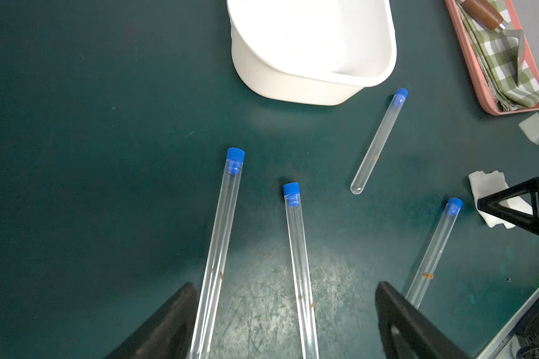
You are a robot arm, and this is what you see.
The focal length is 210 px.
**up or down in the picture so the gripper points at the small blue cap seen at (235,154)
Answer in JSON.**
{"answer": "up"}

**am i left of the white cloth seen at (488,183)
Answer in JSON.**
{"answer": true}

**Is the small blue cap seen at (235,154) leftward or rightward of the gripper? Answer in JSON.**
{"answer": "left"}

